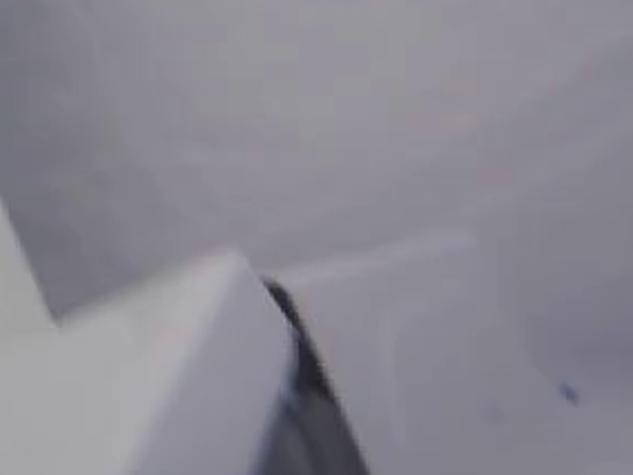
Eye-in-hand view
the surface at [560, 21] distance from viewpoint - 24.6 inches.
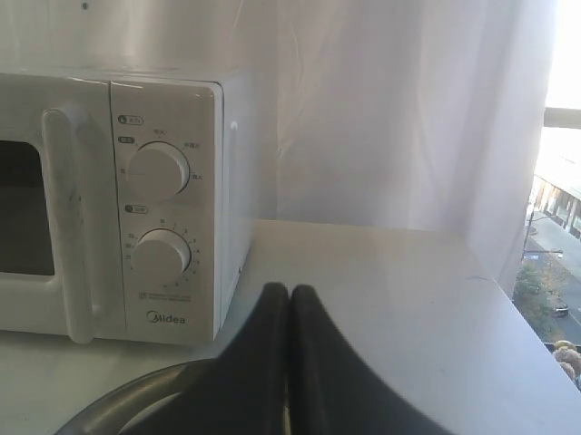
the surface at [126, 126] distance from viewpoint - 13.3 inches.
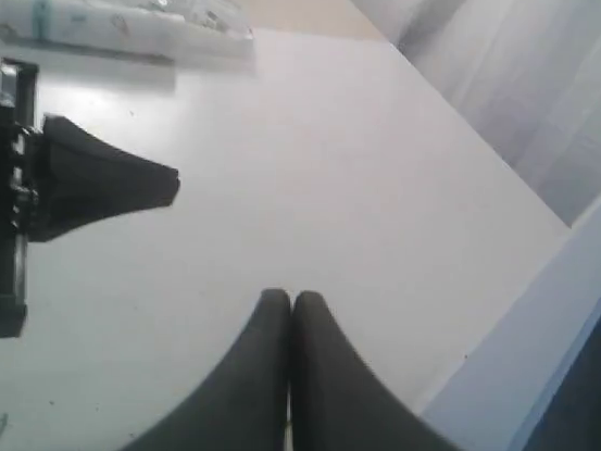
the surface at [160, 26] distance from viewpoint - 28.8 inches.
